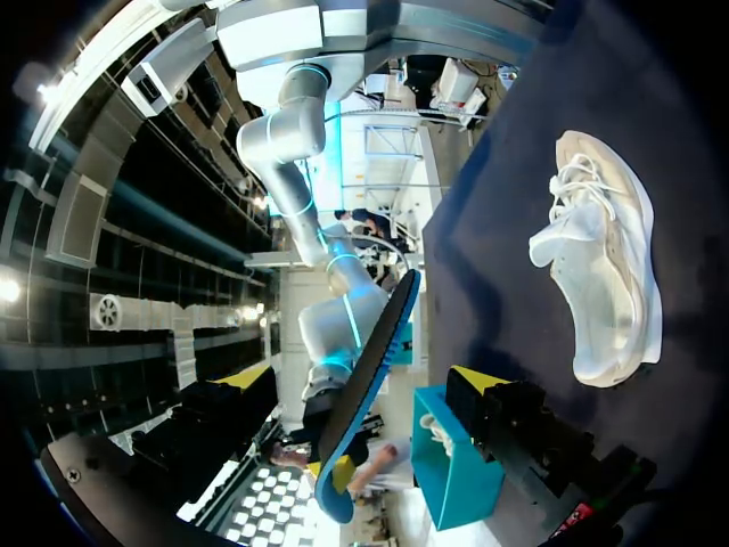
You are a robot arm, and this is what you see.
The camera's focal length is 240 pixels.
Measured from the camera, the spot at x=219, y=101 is 333.6 cm away.
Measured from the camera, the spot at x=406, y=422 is 446.8 cm away.
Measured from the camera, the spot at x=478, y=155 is 49.2 cm away.
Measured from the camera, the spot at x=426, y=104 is 200.2 cm away.
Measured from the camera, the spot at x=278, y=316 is 673.8 cm away.
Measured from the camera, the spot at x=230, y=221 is 510.3 cm away.
